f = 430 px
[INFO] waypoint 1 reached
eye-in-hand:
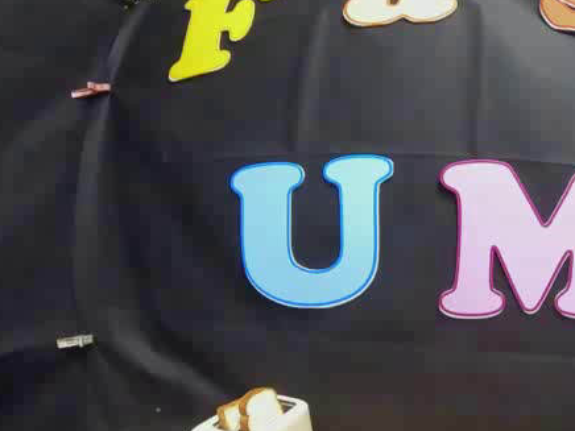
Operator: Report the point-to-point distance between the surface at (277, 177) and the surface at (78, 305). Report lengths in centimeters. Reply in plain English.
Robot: The surface at (277, 177) and the surface at (78, 305) sit about 69.1 centimetres from each other.
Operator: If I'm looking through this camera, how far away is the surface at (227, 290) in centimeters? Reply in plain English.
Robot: The estimated depth of the surface at (227, 290) from the camera is 93.4 centimetres.
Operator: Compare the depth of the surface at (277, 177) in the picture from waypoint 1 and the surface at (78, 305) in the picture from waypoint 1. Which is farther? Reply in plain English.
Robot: From the camera's viewpoint, the farther of the surface at (277, 177) in the picture from waypoint 1 and the surface at (78, 305) in the picture from waypoint 1 is the surface at (78, 305) in the picture from waypoint 1.
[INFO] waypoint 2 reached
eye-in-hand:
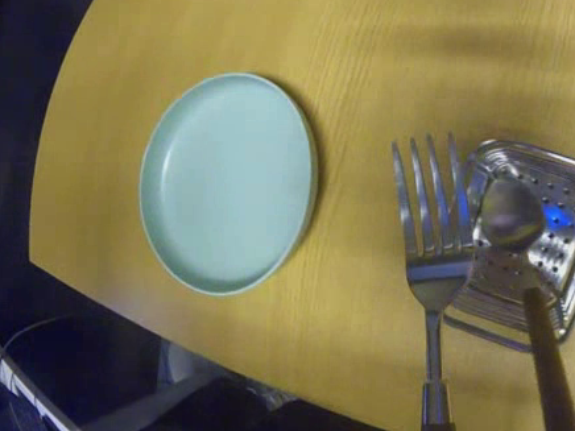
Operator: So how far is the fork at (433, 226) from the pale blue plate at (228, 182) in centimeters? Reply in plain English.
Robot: In the real scene, the fork at (433, 226) and the pale blue plate at (228, 182) are separated by 26.4 centimetres, point to point.
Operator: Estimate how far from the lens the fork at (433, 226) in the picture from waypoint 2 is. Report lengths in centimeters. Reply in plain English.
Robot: The camera sees the fork at (433, 226) in the picture from waypoint 2 at a depth of 14.3 centimetres.
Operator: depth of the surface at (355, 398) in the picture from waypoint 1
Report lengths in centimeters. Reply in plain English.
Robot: The surface at (355, 398) in the picture from waypoint 1 sits 79.6 centimetres from the camera.
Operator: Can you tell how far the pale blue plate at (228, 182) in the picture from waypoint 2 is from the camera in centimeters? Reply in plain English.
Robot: The distance from the camera to the pale blue plate at (228, 182) in the picture from waypoint 2 is 38.3 centimetres.
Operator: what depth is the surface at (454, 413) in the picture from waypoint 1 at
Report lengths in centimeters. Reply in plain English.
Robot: The surface at (454, 413) in the picture from waypoint 1 sits 70.4 centimetres from the camera.
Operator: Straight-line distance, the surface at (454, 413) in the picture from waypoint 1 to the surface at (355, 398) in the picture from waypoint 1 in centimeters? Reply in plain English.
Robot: Measured in 3D, the distance from the surface at (454, 413) in the picture from waypoint 1 to the surface at (355, 398) in the picture from waypoint 1 is 20.6 centimetres.
